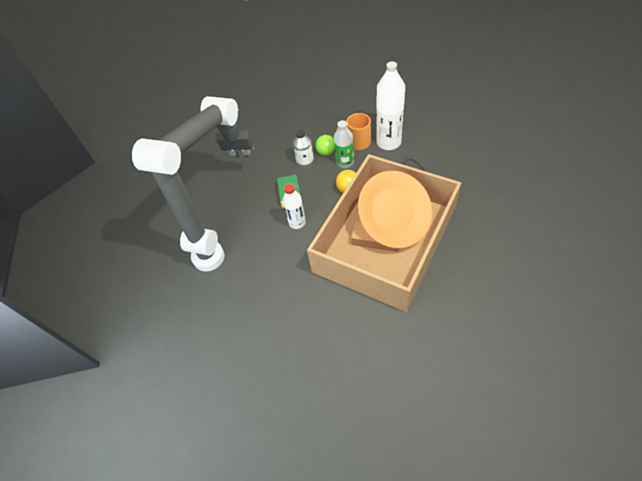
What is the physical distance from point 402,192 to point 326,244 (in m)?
0.278

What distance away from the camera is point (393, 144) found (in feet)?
5.138

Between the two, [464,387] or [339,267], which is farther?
[339,267]

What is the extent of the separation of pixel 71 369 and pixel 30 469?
0.791 ft

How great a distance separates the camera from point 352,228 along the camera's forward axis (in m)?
1.402

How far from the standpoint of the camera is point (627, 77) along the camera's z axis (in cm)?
167.9

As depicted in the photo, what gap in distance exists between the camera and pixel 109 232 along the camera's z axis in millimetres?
1491

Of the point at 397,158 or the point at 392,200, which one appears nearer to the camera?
the point at 392,200

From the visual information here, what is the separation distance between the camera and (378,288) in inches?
47.18

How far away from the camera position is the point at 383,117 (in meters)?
1.475

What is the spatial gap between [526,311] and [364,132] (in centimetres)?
77.1

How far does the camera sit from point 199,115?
118.9cm

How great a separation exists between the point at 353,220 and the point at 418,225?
20.8 centimetres

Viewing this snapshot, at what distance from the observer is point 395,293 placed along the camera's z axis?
117.6cm

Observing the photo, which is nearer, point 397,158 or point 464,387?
point 464,387

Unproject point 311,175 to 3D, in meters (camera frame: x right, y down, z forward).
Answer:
(-0.032, -0.224, 1.549)

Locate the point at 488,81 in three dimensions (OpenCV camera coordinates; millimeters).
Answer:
(654, -622, 1742)
